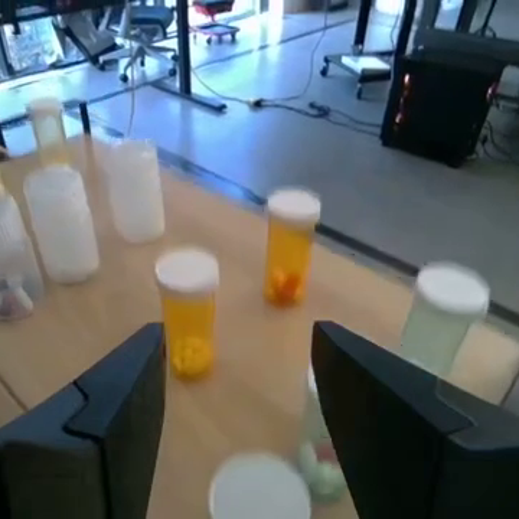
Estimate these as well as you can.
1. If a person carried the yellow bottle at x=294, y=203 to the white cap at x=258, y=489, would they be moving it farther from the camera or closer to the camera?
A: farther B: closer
B
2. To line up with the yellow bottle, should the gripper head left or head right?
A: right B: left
A
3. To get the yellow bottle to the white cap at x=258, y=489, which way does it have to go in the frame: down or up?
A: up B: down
B
